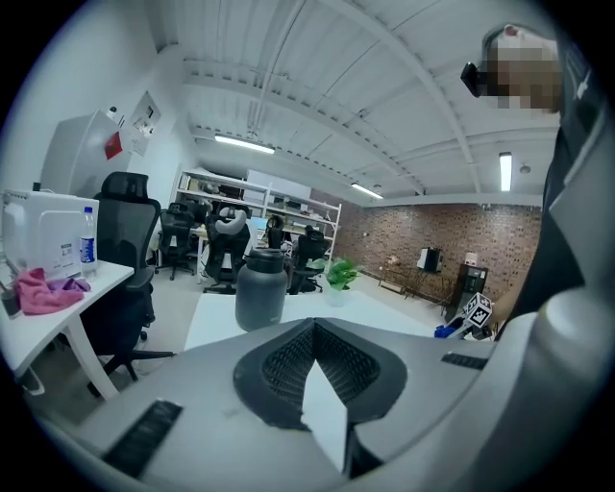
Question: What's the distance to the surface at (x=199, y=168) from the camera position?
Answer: 308 centimetres

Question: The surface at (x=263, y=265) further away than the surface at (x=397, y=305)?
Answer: no

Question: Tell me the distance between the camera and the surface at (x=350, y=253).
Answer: 540 centimetres

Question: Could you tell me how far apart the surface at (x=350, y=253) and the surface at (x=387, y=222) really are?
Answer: 179 centimetres

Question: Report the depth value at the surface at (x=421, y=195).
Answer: 341 centimetres

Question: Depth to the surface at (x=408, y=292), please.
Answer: 334 centimetres

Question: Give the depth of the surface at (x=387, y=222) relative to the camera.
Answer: 434 centimetres

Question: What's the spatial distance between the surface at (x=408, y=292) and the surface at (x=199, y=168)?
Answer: 653 centimetres

